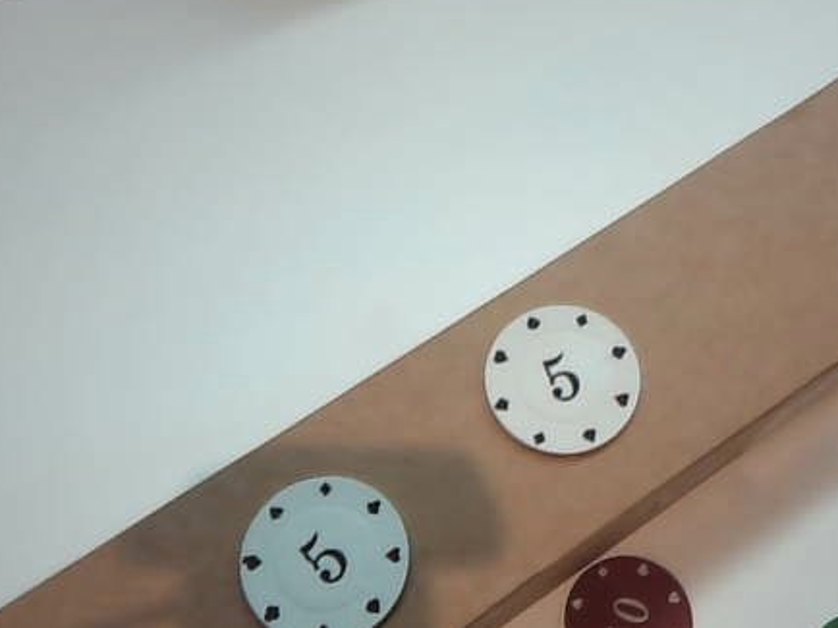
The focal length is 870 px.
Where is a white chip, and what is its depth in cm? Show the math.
Pixel: (327, 549)
Opposite edges: (251, 524), (398, 597)
Size in the image = sqrt((398 - 251)**2 + (597 - 524)**2) = 164 px
Actual size ~ 3.8 cm
Distance = focal length * actual size / size in the image = 870 * 3.8 / 164 = 20.2 cm
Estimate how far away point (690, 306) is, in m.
0.224
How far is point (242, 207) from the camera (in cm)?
30.2
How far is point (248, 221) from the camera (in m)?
0.301
